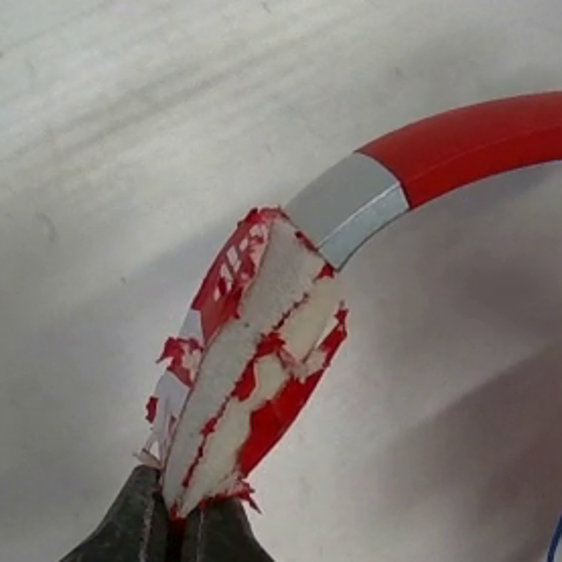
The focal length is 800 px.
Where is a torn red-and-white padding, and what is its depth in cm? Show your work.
Position in the image: (262, 331)
Edge pixels: (163, 497), (312, 244)
Span in pixels = √((312 − 163)² + (497 − 244)²) = 294 px
True span ≈ 4.5 cm
Distance from the camera = focal length × true span / span in pixels = 800 × 4.5 / 294 = 12.2 cm
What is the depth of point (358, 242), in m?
0.11
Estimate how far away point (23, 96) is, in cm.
18.5
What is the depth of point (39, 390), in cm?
20.0
